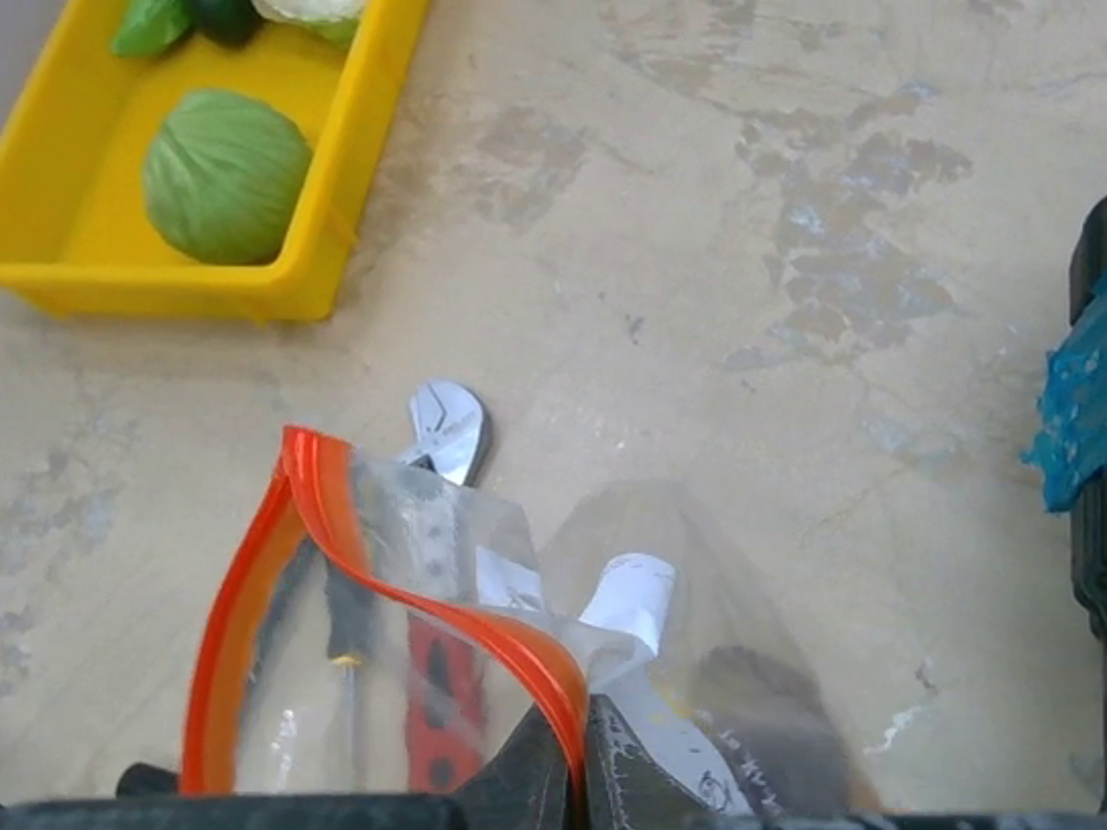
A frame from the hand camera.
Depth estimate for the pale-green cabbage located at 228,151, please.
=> about 475 millimetres
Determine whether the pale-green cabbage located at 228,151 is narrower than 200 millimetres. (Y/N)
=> Y
